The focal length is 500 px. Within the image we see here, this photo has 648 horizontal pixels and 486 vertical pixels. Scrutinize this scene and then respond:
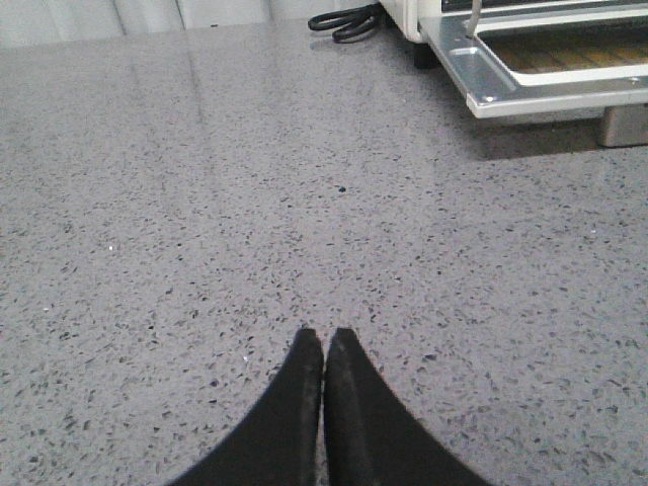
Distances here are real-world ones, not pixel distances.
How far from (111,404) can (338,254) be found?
10.4cm

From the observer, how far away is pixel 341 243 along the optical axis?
8.92 inches

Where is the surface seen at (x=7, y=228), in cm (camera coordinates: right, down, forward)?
(-16.5, 0.3, 26.3)

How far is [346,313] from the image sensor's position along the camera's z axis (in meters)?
0.190

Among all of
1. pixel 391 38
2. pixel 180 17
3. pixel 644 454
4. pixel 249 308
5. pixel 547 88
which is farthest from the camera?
pixel 180 17

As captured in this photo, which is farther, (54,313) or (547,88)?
(547,88)

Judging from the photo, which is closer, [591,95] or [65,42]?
[591,95]

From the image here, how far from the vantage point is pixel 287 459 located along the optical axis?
0.214ft

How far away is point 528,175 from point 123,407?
8.41 inches

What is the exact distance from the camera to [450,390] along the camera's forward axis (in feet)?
0.520

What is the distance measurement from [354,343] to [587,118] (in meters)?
0.271

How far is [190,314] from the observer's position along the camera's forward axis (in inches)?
7.76

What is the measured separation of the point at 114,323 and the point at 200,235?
60 mm

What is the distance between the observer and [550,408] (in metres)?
0.151

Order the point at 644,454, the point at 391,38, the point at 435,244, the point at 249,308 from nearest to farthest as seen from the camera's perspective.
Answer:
the point at 644,454
the point at 249,308
the point at 435,244
the point at 391,38

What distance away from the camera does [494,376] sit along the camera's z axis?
0.162m

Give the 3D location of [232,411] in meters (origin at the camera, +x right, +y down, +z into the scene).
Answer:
(-0.029, 0.060, 0.159)

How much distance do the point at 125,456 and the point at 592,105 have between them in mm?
257

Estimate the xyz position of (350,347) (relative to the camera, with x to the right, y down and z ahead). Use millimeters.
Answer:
(5, 25, 100)

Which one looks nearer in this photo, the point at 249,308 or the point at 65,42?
the point at 249,308

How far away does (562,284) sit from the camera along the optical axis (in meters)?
0.193

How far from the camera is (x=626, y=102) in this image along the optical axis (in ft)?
0.827

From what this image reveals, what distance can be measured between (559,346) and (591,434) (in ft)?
0.105
